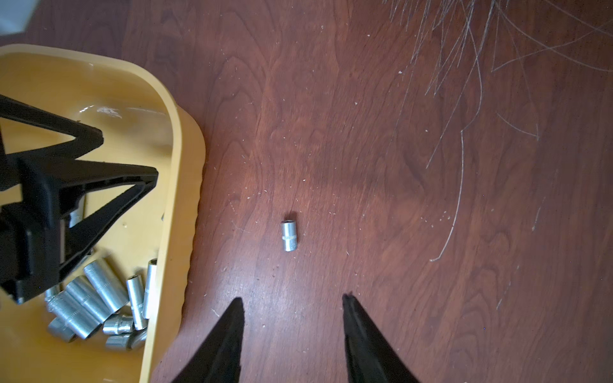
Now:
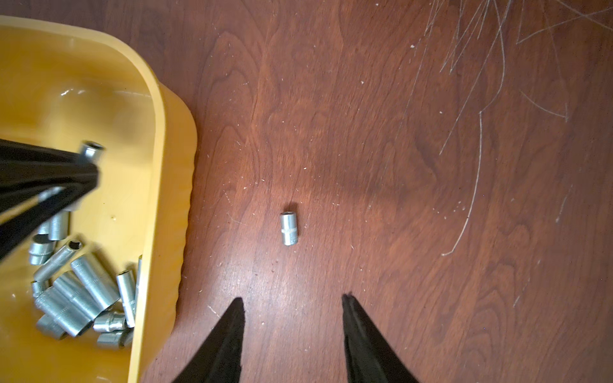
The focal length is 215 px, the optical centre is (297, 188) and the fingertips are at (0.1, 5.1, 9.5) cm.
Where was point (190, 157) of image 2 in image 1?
[199, 169]
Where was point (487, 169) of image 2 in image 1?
[469, 182]
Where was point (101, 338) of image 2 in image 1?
[109, 340]
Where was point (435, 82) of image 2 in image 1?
[421, 104]
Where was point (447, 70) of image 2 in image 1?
[431, 93]
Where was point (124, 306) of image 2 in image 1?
[133, 309]
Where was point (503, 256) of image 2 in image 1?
[485, 262]
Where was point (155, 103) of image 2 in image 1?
[173, 121]
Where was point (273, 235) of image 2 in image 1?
[274, 242]
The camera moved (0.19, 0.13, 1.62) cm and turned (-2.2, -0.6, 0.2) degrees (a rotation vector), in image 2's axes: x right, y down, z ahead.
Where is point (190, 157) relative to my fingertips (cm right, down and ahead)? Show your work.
Match in image 1: (199, 169)
Lens distortion: small
Corrected for the turn = (199, 169) rotated by (2.2, 0.6, -0.2) degrees = (201, 161)
Shift in x = 201 - 190 = 11 px
Pixels from centre = 201 - 297 = -96 px
Depth = (focal length * move right - pixels from centre * move ahead) / shift = (215 * 0.19 - (-96) * 1.62) / 11 = (40.85 - (-155.52)) / 11 = 196.37 / 11 = 17.9 cm
Right of the camera ~ -8.9 cm
Down from the camera ~ -2.4 cm
Offset = (right, down, depth) - fingertips = (-8.9, -2.4, 17.9) - (0.1, 5.1, 9.5) = (-9.0, -7.5, 8.4) cm
Would the fingertips close on that exact spot? no
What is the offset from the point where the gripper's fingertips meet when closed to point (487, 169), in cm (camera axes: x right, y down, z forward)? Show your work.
Match in image 1: (469, 182)
Lens distortion: small
Corrected for the turn = (469, 182) rotated by (2.2, 0.6, -0.2) degrees = (473, 173)
Shift in x = 473 - 487 = -14 px
Pixels from centre = 473 - 297 = 176 px
Depth = (focal length * move right - pixels from centre * move ahead) / shift = (215 * 0.19 - 176 * 1.62) / (-14) = (40.85 - 285.12) / (-14) = -244.27 / (-14) = 17.4 cm
Right of the camera = (x - centre x) * depth / focal length = (487 - 297) * 17.4 / 215 = 15.4 cm
Down from the camera = (y - centre y) * depth / focal length = (169 - 188) * 17.4 / 215 = -1.5 cm
Offset = (right, down, depth) - fingertips = (15.4, -1.5, 17.4) - (0.1, 5.1, 9.5) = (15.3, -6.6, 7.9) cm
Would the fingertips close on that exact spot? no
